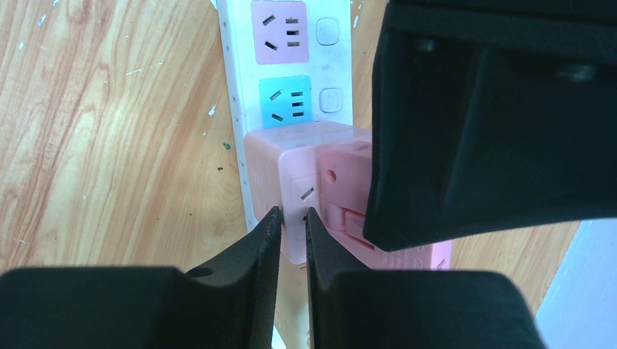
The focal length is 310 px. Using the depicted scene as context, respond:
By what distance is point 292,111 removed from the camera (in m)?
0.192

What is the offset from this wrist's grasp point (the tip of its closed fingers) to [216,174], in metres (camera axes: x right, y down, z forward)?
(-0.055, -0.018, 0.066)

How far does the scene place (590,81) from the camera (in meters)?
0.056

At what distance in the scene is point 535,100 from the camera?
63 millimetres

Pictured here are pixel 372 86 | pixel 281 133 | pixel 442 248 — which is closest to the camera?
pixel 372 86

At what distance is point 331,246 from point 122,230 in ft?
0.533

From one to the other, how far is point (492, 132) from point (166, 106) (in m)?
0.179

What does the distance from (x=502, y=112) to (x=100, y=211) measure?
212 mm

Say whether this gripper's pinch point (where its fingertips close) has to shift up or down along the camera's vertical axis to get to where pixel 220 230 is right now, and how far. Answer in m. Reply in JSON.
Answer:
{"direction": "down", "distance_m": 0.022}

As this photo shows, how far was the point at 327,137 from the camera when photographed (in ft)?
0.511

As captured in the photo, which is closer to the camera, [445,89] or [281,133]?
[445,89]

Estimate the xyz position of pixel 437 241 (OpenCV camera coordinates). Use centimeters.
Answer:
(4.0, 2.1, 9.4)

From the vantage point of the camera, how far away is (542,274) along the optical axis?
1.485 feet

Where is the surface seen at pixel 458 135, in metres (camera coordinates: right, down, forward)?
(0.036, -0.009, 0.074)

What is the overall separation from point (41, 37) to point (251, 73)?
0.352 feet

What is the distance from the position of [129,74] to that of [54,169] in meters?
0.068

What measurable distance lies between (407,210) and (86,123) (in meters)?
0.179

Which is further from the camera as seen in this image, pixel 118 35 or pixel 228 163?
pixel 228 163

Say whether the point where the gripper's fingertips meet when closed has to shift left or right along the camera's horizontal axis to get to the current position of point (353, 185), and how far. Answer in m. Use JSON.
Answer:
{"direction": "right", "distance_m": 0.026}

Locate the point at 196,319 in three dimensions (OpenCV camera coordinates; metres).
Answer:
(-0.016, 0.021, 0.045)

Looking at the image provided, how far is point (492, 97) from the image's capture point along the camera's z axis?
6.8 centimetres

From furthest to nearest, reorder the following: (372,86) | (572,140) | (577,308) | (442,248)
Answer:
(577,308) → (442,248) → (372,86) → (572,140)

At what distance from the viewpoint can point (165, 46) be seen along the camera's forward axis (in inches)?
7.22

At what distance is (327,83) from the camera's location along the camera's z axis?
0.200 meters

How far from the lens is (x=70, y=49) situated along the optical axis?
16.5 centimetres

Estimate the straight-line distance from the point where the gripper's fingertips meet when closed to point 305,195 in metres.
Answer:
0.010

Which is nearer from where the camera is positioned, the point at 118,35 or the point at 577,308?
the point at 118,35
